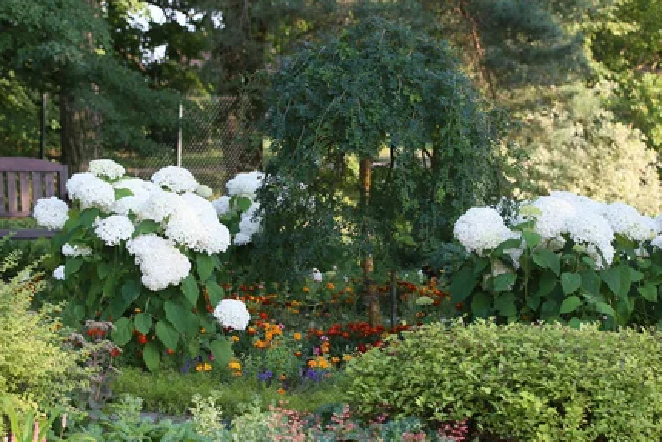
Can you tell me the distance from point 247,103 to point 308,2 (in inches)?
248

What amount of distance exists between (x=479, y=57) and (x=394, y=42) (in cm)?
712

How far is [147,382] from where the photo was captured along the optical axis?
198 inches

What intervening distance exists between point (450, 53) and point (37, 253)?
173 inches

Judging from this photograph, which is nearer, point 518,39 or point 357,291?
point 357,291

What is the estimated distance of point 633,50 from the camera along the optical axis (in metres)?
16.6

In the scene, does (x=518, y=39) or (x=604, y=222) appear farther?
(x=518, y=39)

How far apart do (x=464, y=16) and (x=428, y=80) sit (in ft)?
24.6

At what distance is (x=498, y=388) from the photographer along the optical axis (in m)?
3.74

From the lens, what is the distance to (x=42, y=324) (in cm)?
457

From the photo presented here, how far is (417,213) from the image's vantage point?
6.03 m

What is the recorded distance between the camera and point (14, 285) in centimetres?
408

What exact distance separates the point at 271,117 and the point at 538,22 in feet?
23.2

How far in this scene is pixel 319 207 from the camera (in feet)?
19.9

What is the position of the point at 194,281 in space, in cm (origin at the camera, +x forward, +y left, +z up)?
(532, 71, -31)

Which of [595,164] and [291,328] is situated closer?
[291,328]

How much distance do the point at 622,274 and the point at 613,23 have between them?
11.2m

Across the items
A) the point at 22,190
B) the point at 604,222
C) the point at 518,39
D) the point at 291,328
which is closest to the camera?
the point at 604,222

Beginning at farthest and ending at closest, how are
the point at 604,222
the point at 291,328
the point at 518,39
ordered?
the point at 518,39
the point at 291,328
the point at 604,222

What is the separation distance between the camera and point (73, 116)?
473 inches

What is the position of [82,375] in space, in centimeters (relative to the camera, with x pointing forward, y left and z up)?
(418, 102, -63)

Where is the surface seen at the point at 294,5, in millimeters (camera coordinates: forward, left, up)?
(12804, 454, 2702)

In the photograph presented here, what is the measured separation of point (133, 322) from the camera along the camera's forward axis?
5.29 m
